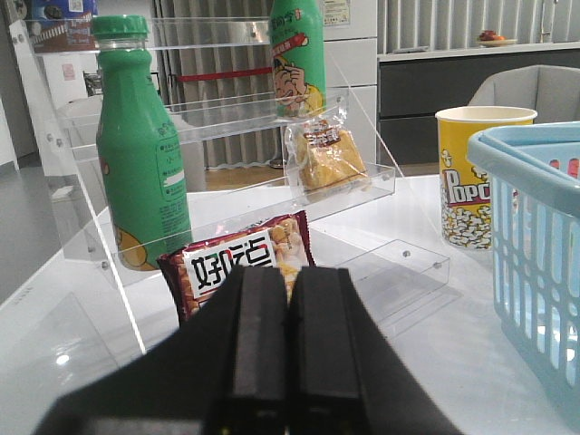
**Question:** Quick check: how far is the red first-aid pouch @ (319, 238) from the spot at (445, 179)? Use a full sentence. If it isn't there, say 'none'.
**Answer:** none

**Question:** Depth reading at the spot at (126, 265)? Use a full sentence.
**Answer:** By my estimate, the spot at (126, 265) is 377 mm from the camera.

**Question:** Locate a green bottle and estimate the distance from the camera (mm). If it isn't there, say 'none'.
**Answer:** (140, 155), 349 mm

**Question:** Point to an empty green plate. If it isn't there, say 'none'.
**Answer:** none

